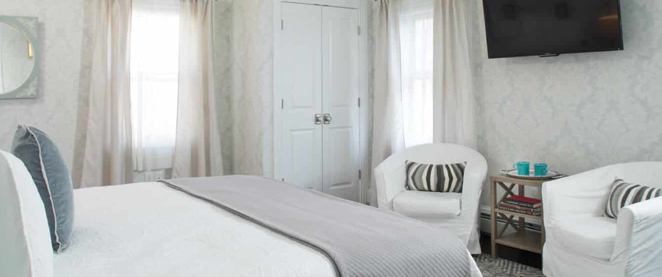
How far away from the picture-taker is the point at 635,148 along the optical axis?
347 centimetres

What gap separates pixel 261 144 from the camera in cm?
484

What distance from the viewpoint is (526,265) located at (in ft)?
11.7

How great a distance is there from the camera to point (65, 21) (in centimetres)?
449

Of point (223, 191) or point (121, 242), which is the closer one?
point (121, 242)

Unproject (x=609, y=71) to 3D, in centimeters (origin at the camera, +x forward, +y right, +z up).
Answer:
(357, 178, 42)

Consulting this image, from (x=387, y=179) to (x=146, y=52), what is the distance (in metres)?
2.34

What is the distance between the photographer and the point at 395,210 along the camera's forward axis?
3.86 metres

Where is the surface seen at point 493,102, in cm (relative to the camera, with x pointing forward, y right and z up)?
(432, 126, 28)

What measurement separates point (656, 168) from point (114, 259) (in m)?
2.85

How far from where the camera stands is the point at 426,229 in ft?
6.69

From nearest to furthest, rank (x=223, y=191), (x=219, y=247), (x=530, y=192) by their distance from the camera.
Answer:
(x=219, y=247), (x=223, y=191), (x=530, y=192)

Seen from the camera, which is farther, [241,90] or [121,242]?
[241,90]

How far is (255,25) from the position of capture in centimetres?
480

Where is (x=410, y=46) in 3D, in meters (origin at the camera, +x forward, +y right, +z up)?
(4.84, 0.69, 0.79)

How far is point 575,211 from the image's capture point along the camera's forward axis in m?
3.18

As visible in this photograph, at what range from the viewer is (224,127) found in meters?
5.31

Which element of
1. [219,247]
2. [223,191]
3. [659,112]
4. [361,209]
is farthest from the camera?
[659,112]

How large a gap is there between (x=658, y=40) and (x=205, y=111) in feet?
11.5

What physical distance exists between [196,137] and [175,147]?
0.66 feet

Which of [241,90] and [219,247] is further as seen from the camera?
[241,90]

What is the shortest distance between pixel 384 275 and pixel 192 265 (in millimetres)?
583

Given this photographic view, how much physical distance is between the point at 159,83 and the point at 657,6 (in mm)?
3745
